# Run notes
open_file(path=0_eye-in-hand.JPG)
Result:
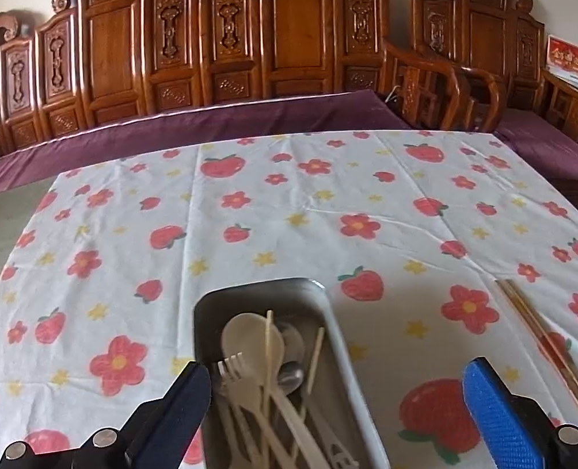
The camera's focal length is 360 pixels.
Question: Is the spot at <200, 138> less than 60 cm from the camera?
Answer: No

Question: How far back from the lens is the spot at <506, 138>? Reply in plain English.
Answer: From the lens, the spot at <506, 138> is about 92.9 cm away.

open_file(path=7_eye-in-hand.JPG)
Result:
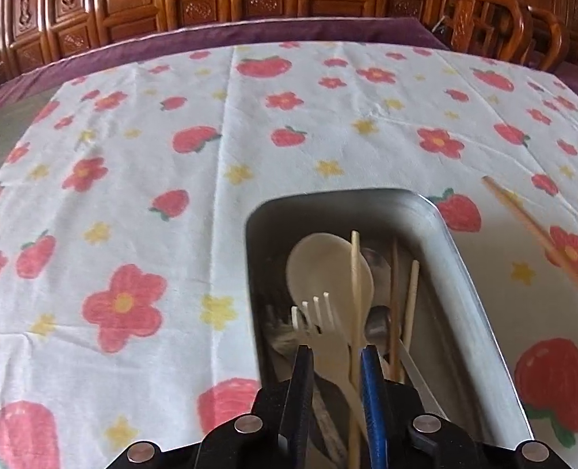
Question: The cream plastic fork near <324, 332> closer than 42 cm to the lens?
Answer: Yes

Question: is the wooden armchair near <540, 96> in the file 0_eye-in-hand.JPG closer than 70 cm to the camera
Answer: No

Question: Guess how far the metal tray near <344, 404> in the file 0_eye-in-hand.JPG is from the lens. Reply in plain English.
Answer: The camera is separated from the metal tray near <344, 404> in the file 0_eye-in-hand.JPG by 27.7 cm.

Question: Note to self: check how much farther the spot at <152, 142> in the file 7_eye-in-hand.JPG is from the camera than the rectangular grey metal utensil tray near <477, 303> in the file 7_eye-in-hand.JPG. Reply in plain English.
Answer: The spot at <152, 142> in the file 7_eye-in-hand.JPG is farther from the camera than the rectangular grey metal utensil tray near <477, 303> in the file 7_eye-in-hand.JPG by 19.4 cm.

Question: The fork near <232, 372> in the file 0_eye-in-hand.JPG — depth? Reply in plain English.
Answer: From where the picture was taken, the fork near <232, 372> in the file 0_eye-in-hand.JPG is about 27.2 cm away.

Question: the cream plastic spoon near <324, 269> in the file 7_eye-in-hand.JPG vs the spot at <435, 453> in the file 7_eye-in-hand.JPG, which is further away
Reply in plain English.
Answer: Of the cream plastic spoon near <324, 269> in the file 7_eye-in-hand.JPG and the spot at <435, 453> in the file 7_eye-in-hand.JPG, the camera is farther from the cream plastic spoon near <324, 269> in the file 7_eye-in-hand.JPG.

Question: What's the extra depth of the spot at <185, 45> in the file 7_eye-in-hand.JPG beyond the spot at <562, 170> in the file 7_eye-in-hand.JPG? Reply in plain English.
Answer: Compared with the spot at <562, 170> in the file 7_eye-in-hand.JPG, the spot at <185, 45> in the file 7_eye-in-hand.JPG is farther from the lens by 53.3 cm.

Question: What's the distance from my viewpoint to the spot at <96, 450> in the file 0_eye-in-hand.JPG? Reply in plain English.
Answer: The spot at <96, 450> in the file 0_eye-in-hand.JPG is at a depth of 6.5 cm.

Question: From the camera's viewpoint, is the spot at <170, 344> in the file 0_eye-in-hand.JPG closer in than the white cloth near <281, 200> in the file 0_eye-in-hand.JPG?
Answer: Yes

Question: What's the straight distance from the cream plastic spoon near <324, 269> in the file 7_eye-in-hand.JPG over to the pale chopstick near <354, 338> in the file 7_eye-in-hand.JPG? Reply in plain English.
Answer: The real-world distance between the cream plastic spoon near <324, 269> in the file 7_eye-in-hand.JPG and the pale chopstick near <354, 338> in the file 7_eye-in-hand.JPG is approximately 4.4 cm.

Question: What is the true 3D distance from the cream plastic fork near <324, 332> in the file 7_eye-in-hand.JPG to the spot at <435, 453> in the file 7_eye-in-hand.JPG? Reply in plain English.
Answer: The distance separating the cream plastic fork near <324, 332> in the file 7_eye-in-hand.JPG and the spot at <435, 453> in the file 7_eye-in-hand.JPG is roughly 11.8 cm.

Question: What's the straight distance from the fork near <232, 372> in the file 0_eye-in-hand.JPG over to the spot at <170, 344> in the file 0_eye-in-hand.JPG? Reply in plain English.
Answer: The spot at <170, 344> in the file 0_eye-in-hand.JPG lies at a distance from the fork near <232, 372> in the file 0_eye-in-hand.JPG of about 9.8 cm.

